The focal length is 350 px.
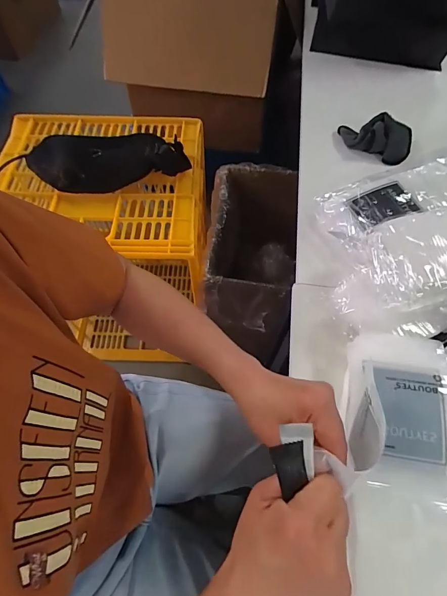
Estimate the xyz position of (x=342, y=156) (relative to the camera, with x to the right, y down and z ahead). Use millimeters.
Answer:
(237, -282, 690)

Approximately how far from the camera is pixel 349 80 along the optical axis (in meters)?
0.85

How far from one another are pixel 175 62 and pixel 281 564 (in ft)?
4.49

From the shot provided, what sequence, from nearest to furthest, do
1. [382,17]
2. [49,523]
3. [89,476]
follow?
[49,523], [89,476], [382,17]

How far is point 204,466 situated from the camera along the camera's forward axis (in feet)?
1.75

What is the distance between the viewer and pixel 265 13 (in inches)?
34.70

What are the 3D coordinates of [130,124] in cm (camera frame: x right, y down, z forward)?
(-22.5, -42.0, 83.8)

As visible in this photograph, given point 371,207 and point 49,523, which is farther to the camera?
point 371,207

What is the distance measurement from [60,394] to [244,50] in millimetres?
1144

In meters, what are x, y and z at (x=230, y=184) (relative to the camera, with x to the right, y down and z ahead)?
(0.017, -0.283, 0.863)

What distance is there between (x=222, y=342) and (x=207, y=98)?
55.83 inches

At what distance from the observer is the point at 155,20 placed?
99.1 centimetres

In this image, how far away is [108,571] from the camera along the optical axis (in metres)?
0.45

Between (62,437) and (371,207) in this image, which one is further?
(371,207)

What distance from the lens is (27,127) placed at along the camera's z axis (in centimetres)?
82.5

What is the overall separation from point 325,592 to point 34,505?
21.6cm

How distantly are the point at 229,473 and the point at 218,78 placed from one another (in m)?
1.25

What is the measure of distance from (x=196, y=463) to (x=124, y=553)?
144 mm

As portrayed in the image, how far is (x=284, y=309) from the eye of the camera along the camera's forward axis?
0.77m

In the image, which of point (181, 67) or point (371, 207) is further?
point (181, 67)

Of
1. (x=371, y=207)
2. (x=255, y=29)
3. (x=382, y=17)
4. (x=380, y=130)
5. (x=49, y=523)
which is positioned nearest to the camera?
(x=49, y=523)

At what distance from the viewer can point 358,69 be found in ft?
2.72

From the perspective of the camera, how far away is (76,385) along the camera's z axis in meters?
0.32
